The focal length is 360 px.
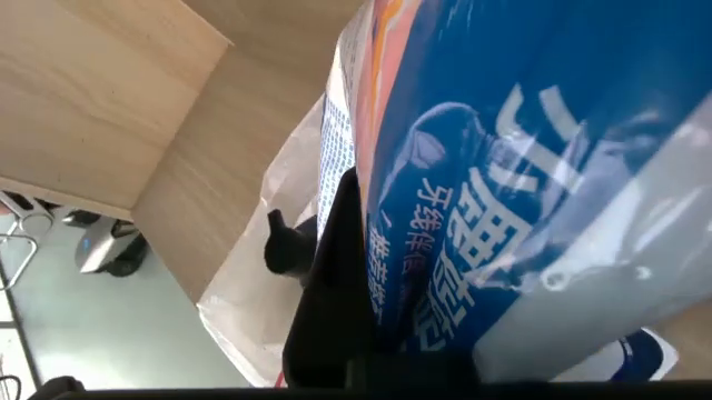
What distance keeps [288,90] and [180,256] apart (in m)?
0.264

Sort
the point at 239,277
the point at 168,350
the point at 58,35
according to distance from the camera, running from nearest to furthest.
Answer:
the point at 239,277
the point at 58,35
the point at 168,350

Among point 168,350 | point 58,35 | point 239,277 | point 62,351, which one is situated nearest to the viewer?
point 239,277

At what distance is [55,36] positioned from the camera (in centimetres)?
43.6

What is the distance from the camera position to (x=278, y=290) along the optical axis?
365mm

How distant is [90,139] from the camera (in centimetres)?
50.9

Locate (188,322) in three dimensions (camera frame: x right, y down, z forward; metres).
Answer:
(-0.701, 0.528, 1.514)

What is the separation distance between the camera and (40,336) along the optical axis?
6.610 feet

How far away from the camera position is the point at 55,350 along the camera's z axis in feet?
6.253

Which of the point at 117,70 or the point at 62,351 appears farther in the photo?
the point at 62,351

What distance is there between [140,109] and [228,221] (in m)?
0.238

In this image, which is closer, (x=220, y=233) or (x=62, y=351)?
(x=220, y=233)

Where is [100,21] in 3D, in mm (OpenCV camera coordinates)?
(-324, -224, 458)

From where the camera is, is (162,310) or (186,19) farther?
(162,310)

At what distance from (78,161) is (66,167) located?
0.016 meters

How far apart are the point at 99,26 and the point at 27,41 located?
0.255 ft

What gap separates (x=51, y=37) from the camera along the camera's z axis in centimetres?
43.4

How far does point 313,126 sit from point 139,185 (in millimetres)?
386

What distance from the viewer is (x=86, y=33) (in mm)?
454

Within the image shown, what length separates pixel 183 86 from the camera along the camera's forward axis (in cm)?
55.8

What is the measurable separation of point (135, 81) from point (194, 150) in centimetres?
12.2

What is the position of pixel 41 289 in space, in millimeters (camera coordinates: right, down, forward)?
(-1903, 561, 2177)

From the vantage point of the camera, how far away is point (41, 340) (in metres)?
1.996
